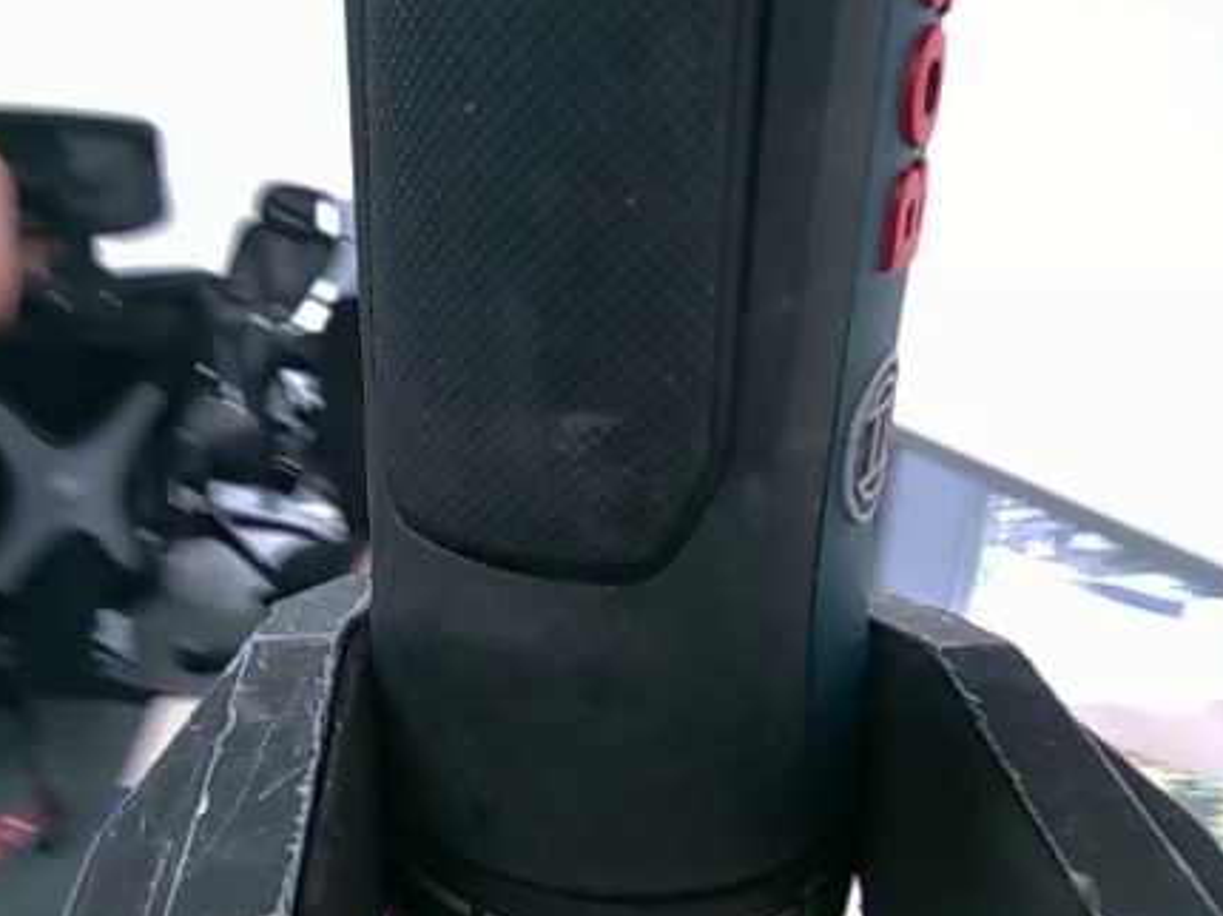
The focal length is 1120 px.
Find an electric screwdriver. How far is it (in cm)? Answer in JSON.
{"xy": [649, 32], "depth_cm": 5.6}
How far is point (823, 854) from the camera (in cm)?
8.1
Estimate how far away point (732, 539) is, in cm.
6.6
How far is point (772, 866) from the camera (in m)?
0.08
